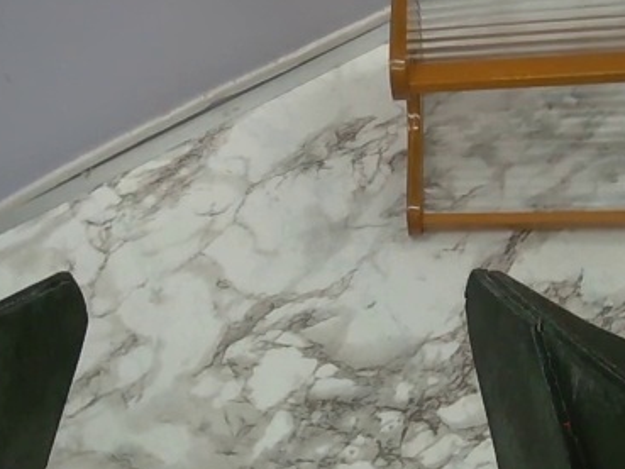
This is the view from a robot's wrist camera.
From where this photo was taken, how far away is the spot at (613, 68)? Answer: Close to 0.397 meters.
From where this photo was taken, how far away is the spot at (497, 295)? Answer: Close to 0.129 meters.
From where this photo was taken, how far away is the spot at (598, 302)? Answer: Close to 0.502 meters.
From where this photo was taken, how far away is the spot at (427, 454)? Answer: Close to 0.485 meters.
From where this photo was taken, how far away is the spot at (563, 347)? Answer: Close to 0.098 meters.
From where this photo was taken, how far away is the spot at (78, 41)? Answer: Close to 0.553 meters.
